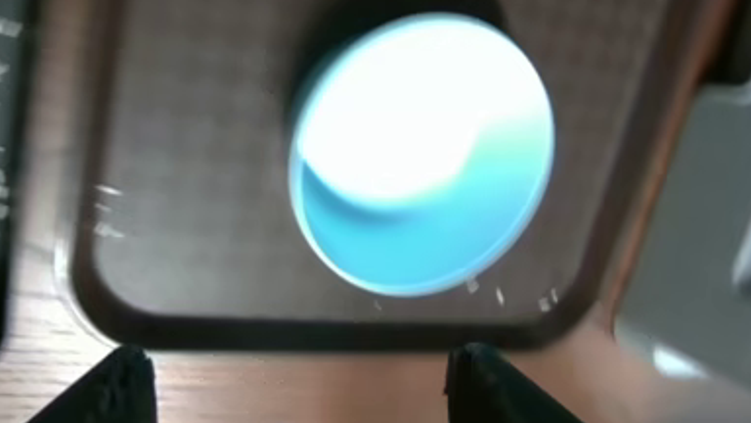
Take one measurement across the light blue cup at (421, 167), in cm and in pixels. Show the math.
Actual size ≈ 12.0 cm
Endpoints: (421, 14), (421, 294)
Size in the image = 294 − 14 = 280 px
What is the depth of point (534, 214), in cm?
35.0
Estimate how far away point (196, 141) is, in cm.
28.0
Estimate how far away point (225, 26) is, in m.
0.269
